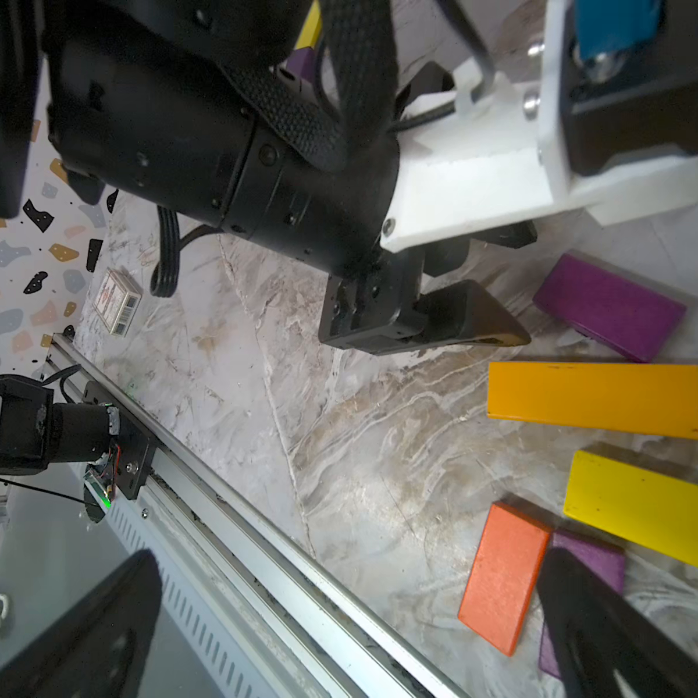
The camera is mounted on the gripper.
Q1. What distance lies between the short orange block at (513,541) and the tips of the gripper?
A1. 13.9 centimeters

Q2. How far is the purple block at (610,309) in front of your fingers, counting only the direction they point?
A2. 11.9 centimeters

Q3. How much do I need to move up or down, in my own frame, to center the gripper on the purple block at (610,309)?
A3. 1.7 centimeters up

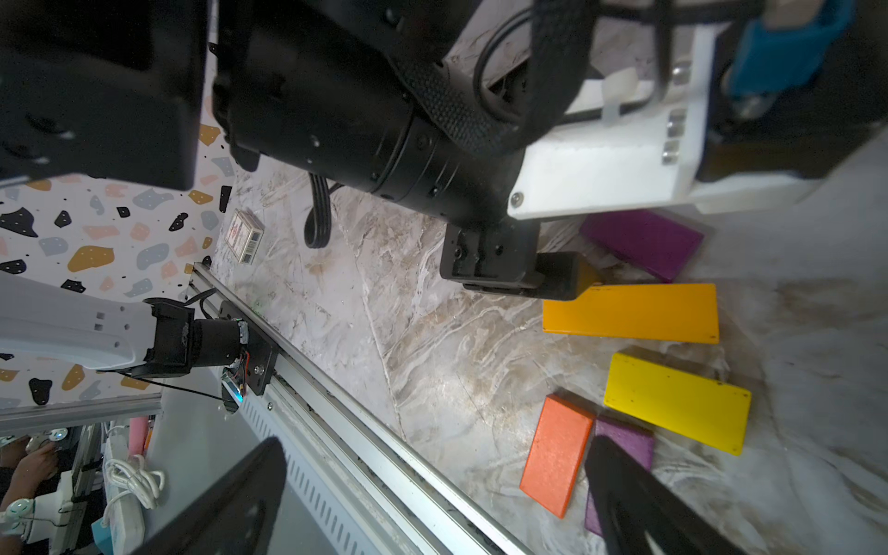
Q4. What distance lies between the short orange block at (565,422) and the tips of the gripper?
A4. 13.4 centimeters

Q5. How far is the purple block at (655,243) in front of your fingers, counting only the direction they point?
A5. 11.0 centimeters

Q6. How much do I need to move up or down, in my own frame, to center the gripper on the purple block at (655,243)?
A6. 2.1 centimeters up

